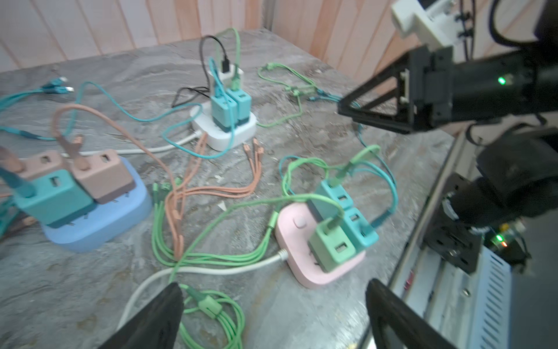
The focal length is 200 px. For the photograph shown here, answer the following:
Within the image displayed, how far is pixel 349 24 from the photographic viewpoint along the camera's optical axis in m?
0.604

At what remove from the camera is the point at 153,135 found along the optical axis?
1.109 feet

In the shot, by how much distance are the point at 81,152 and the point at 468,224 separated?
60.5 centimetres

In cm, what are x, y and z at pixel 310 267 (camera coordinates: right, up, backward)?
(4.1, -9.4, -22.1)

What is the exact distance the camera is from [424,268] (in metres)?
0.276

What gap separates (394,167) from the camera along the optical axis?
391 millimetres

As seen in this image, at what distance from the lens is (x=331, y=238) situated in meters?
0.195

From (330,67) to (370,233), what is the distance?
0.571m

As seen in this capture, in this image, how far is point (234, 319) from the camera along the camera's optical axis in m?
0.208

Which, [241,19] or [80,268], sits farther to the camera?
[241,19]

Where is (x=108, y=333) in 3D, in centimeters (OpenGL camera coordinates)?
(-15.9, -13.9, -18.6)

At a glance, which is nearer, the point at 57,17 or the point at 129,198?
the point at 129,198

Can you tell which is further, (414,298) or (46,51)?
(46,51)

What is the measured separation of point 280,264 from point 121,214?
0.195 metres

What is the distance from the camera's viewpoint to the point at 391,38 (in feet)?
1.812

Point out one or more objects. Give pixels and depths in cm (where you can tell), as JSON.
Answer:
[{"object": "green plug", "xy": [332, 246], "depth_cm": 19.1}, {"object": "white power cord", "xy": [230, 269]}]

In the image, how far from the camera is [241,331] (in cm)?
20.2

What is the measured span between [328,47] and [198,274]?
746 mm
